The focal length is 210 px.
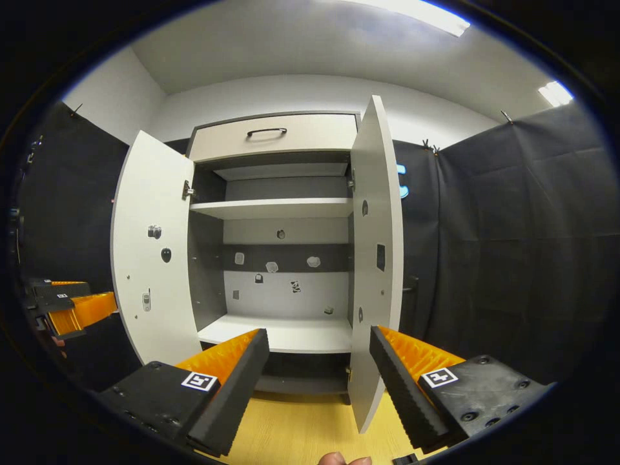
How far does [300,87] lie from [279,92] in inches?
6.05

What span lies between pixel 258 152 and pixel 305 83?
1100 mm

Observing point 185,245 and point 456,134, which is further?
point 456,134

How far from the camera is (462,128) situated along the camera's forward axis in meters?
1.140

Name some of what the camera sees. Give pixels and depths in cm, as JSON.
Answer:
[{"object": "white shelf", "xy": [272, 207], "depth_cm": 54.4}, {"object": "bottom board", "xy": [283, 333], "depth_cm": 58.1}]

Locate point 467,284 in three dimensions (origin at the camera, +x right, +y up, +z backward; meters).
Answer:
(0.766, -0.282, -0.761)

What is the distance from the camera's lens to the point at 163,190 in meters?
0.385

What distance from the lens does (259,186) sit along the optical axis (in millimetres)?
750

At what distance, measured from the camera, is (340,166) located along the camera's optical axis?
62.5cm

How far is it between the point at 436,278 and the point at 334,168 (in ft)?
2.825

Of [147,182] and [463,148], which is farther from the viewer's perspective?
[463,148]

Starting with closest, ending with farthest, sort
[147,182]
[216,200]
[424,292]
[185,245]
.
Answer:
1. [147,182]
2. [185,245]
3. [216,200]
4. [424,292]

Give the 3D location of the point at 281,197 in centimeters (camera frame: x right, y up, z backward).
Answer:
(-10.7, 14.9, -75.5)

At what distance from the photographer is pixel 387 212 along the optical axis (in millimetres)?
251

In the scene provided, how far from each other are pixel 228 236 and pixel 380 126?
0.671m

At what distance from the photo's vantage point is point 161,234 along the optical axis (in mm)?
384

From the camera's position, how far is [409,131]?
3.537ft

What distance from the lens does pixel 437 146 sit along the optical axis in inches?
42.44
